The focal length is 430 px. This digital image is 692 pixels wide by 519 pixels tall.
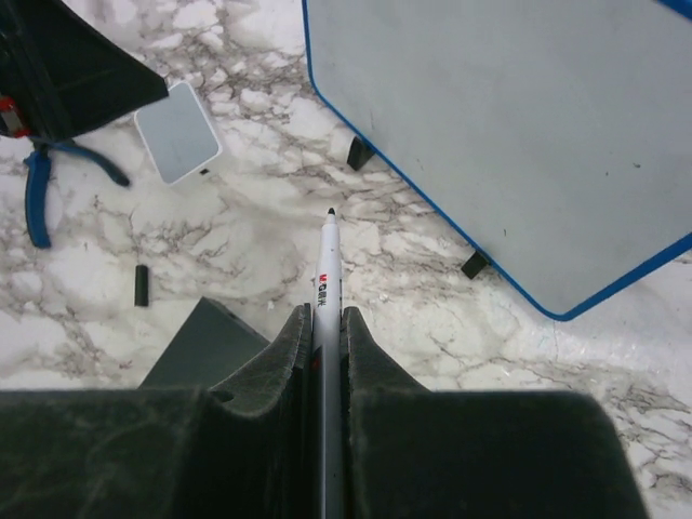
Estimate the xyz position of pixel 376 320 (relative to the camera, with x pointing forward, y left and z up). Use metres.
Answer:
(0.355, -0.023, -0.048)

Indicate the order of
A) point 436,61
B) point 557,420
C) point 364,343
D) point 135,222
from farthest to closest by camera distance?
point 135,222, point 436,61, point 364,343, point 557,420

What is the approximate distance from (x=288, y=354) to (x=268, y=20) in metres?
0.46

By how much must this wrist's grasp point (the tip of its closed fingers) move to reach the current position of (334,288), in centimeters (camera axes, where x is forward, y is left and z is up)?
(0.0, -0.1, 1.1)

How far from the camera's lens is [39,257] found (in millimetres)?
447

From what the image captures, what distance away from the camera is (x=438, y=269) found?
354 mm

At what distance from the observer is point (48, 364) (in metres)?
0.41

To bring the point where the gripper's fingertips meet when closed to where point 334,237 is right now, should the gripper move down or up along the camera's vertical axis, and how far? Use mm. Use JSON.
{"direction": "up", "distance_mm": 30}

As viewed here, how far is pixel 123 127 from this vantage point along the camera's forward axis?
0.46m

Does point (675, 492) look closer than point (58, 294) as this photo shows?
Yes

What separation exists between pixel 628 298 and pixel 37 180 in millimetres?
580

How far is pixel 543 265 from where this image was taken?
279 mm

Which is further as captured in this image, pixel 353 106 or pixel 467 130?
pixel 353 106

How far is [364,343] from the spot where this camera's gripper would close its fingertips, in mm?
41

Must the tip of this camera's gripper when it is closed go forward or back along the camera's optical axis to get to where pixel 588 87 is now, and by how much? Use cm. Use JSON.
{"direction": "forward", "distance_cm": 3.4}

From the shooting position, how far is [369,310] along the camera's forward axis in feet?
1.18

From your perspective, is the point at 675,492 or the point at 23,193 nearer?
the point at 675,492

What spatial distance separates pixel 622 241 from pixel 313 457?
7.88 inches

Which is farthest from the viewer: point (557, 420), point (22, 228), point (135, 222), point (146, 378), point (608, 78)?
point (22, 228)

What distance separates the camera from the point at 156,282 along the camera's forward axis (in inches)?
16.10

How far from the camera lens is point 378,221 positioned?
37.4cm

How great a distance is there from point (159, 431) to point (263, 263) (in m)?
0.36

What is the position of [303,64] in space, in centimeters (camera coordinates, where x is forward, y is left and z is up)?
(43.0, 4.7, 20.2)

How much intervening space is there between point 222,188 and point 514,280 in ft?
0.92

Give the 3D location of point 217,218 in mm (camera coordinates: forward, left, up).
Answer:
(410, 127, 42)

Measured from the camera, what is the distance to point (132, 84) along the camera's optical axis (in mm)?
246

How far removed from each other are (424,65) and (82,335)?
396mm
